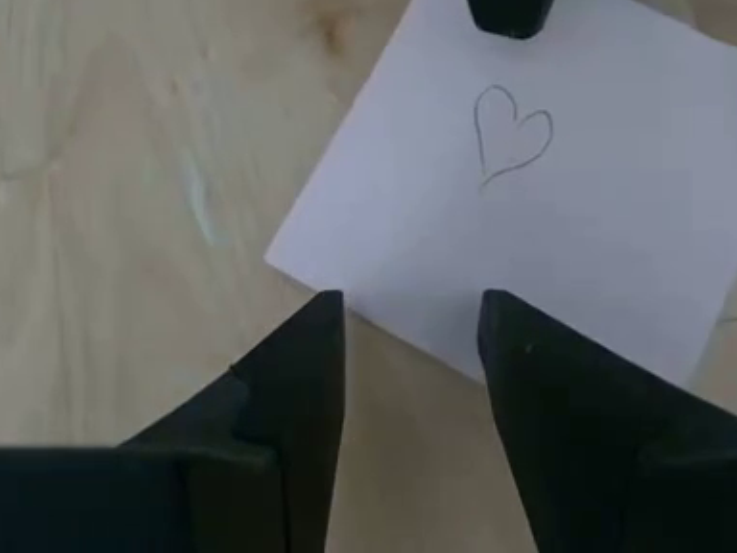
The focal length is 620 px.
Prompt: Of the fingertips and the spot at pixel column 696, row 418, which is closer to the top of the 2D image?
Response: The fingertips

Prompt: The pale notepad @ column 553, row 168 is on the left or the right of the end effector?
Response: Right

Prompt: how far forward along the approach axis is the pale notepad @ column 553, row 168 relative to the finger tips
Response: 0.006 m

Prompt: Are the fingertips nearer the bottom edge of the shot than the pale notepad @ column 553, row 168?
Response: Yes

